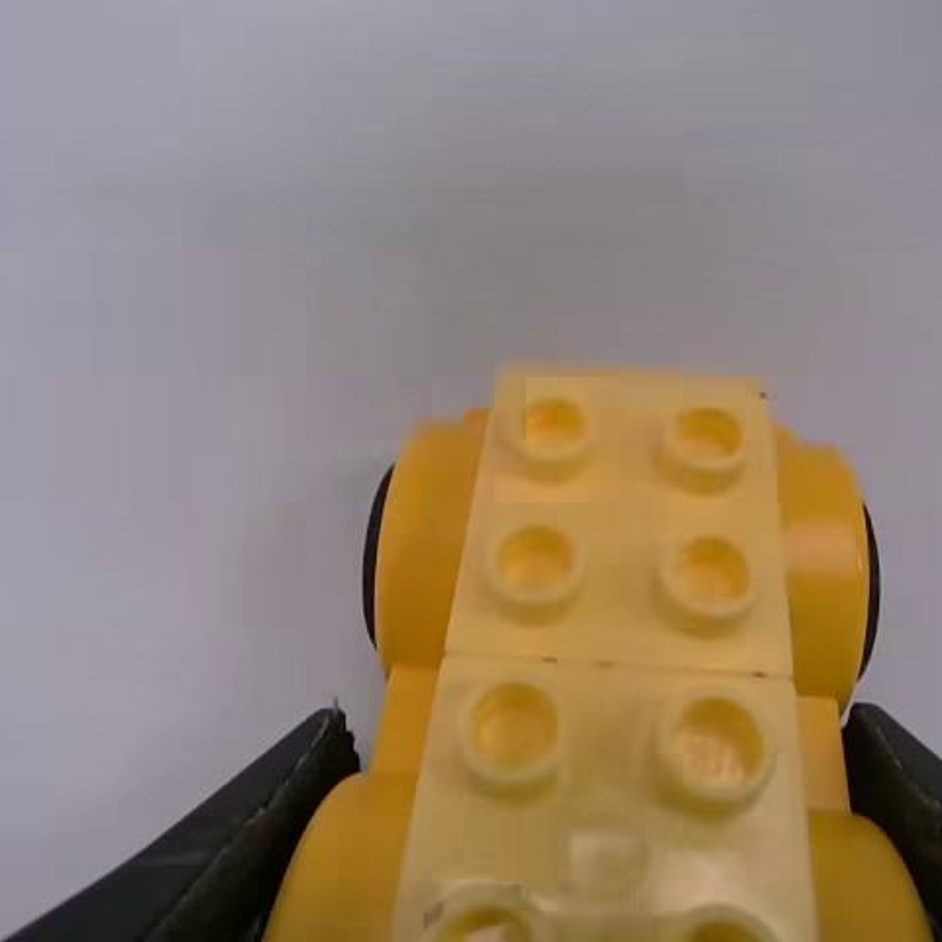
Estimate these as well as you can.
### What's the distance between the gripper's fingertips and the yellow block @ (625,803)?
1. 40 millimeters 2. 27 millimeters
1.

